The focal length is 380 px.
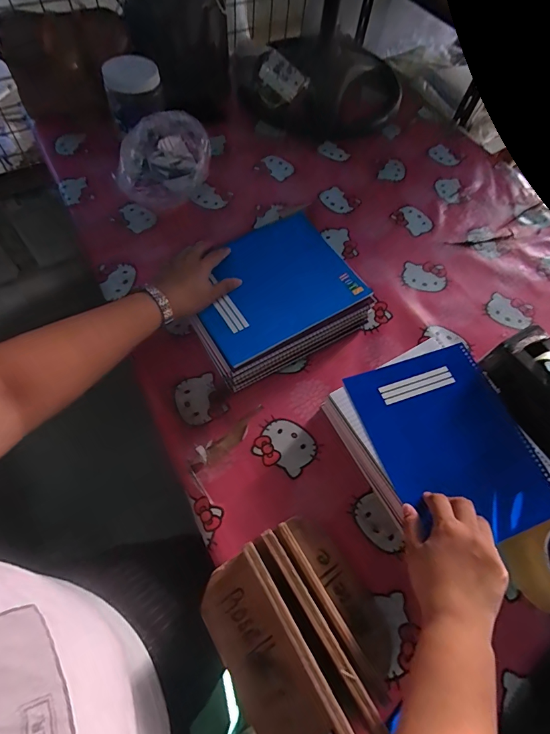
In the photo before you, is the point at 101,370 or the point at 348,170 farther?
the point at 348,170

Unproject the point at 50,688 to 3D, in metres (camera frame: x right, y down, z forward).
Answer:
(-0.118, 0.169, 0.197)

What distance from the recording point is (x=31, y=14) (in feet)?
2.301

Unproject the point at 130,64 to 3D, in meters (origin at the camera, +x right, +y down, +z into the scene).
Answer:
(-0.254, -0.529, 0.657)

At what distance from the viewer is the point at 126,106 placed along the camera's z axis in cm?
67.3

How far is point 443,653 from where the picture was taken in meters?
0.292

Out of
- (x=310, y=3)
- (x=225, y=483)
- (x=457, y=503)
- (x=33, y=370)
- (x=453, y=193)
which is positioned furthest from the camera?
(x=310, y=3)

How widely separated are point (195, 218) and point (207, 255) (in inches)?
8.60

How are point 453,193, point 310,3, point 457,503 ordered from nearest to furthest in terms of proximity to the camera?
point 457,503
point 453,193
point 310,3

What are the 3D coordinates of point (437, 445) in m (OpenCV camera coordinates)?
(0.212, 0.102, 0.488)

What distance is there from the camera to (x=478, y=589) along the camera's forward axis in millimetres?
334

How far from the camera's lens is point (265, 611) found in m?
0.419

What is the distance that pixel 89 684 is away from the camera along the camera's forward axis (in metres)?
0.214

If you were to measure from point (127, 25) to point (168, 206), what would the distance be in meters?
0.341

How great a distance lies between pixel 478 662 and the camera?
0.944ft

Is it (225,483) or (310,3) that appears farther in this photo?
(310,3)

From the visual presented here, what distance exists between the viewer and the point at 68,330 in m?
0.398

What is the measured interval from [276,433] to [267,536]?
7.26 inches

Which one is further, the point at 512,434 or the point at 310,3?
the point at 310,3

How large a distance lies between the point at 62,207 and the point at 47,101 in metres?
0.284

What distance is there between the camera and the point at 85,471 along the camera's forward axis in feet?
1.622

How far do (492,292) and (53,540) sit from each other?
785 mm

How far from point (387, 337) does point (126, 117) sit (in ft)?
2.068
